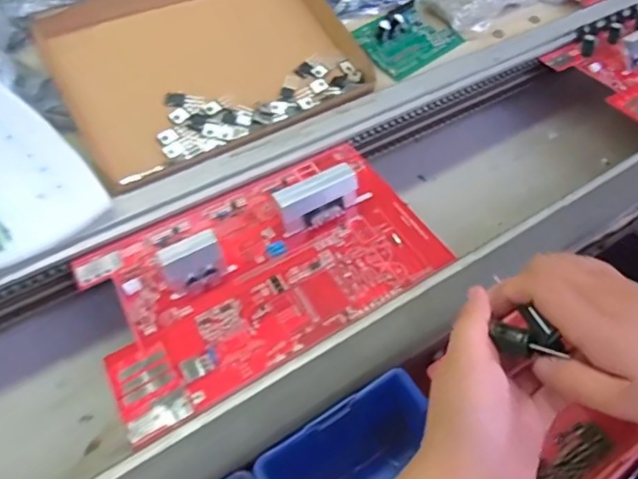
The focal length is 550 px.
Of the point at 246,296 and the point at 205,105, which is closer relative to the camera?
the point at 246,296

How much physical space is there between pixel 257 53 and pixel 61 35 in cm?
22.6

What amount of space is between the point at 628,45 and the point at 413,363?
516mm

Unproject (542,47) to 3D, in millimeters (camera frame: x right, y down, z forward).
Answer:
(297, -255, 669)

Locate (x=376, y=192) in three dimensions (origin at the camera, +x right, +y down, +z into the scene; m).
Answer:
(0.060, -0.049, 0.553)

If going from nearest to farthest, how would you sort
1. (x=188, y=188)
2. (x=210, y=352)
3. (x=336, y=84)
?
(x=210, y=352) < (x=188, y=188) < (x=336, y=84)

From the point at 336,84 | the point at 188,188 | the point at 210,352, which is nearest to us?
the point at 210,352

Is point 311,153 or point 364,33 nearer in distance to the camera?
point 311,153

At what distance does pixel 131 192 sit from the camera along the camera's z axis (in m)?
0.570

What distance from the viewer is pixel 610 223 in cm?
48.4

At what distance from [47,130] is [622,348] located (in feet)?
1.739

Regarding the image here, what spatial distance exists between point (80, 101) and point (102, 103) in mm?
24

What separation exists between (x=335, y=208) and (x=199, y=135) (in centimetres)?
19.4

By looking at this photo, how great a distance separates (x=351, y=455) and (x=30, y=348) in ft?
1.246

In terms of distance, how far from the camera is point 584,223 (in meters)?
0.479

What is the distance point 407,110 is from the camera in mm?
649

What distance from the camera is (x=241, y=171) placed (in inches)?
23.48

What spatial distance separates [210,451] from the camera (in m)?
0.407

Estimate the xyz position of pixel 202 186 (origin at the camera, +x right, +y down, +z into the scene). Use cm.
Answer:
(-11.5, -5.7, 58.7)

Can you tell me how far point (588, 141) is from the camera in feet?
2.321

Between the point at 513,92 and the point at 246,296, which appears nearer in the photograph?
the point at 246,296

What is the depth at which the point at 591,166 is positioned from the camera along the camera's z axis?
72.1 cm

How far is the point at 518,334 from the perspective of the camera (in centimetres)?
30.5
